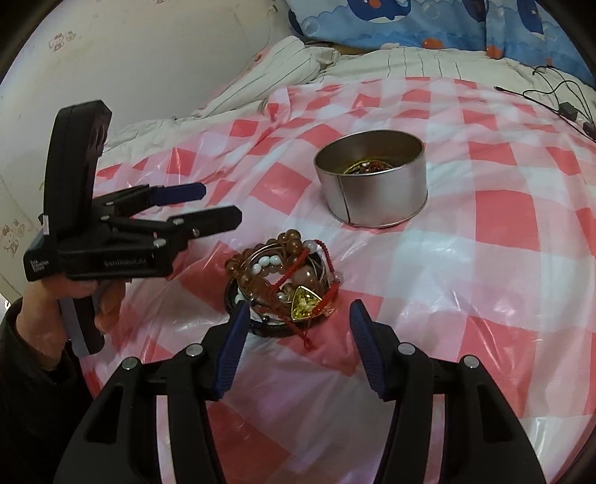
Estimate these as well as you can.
| the spot at pixel column 403, row 348 distance to camera | 0.076 m |
| the spot at pixel column 306, row 153 range from camera | 0.259 m |
| the spot at pixel column 471, row 320 distance from viewpoint | 0.101 m |
